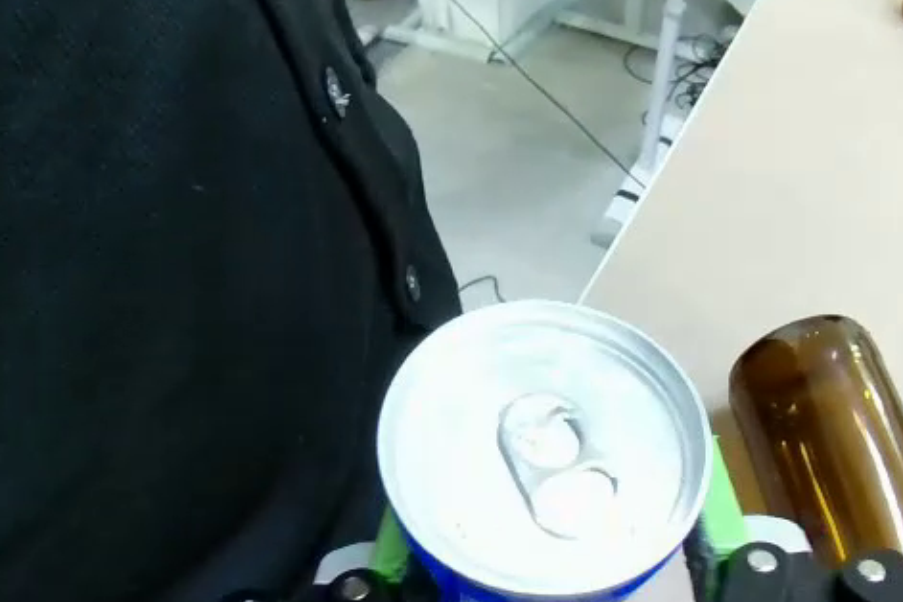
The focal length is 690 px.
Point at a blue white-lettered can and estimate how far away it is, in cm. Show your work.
Location: (549, 438)
Edge pixels: (407, 533), (706, 419)
Apparent span = √((706 − 407)² + (533 − 419)²) = 320 px
Real span ≈ 5.0 cm
Depth = focal length × real span / apparent span = 690 × 5.0 / 320 = 10.8 cm
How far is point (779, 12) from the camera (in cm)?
43.8
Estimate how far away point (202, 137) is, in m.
0.157
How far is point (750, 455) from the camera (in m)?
0.219
